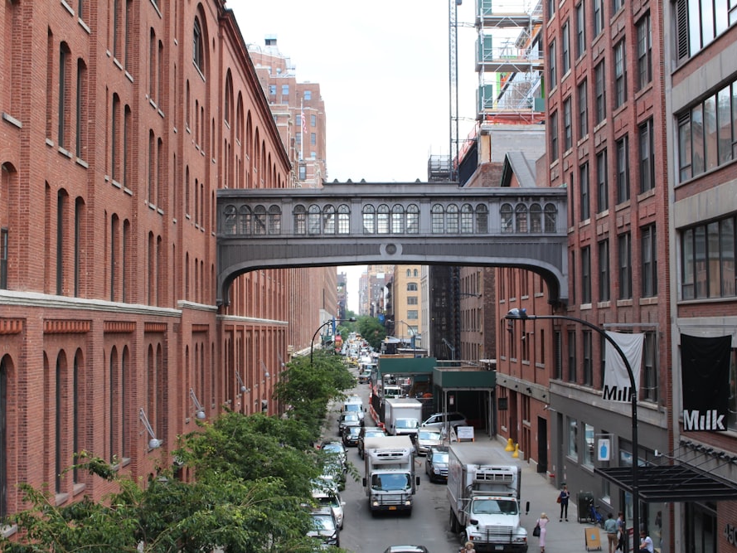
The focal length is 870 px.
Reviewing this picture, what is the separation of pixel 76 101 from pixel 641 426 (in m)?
20.3

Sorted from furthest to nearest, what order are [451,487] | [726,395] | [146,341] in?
[451,487] > [146,341] > [726,395]

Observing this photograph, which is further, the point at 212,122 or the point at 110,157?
the point at 212,122

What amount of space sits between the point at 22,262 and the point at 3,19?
14.5ft

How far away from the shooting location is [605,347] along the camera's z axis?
3068cm

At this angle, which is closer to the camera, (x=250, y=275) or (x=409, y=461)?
(x=409, y=461)

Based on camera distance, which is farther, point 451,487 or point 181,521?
point 451,487

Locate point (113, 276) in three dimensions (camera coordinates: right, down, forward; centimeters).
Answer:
(-681, 0, 2329)

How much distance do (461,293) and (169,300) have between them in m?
52.1

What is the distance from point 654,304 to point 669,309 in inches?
56.1

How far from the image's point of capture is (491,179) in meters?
65.0

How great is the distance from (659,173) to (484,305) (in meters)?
38.9

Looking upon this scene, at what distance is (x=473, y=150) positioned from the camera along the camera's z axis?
79219mm

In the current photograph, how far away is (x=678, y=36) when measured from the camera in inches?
1027

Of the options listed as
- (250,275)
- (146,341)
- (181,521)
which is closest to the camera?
(181,521)

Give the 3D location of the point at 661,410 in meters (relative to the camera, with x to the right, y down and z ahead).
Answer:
(9.10, 4.17, 26.95)

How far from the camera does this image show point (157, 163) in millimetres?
28523

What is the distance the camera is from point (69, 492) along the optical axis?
19.1 m

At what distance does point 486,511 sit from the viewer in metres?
28.0

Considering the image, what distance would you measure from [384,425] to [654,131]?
36.9 m

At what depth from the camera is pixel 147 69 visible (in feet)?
87.6

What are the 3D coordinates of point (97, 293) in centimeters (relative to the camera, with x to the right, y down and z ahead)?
(-657, 42, 2112)

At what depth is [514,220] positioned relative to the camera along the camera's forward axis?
39260 mm
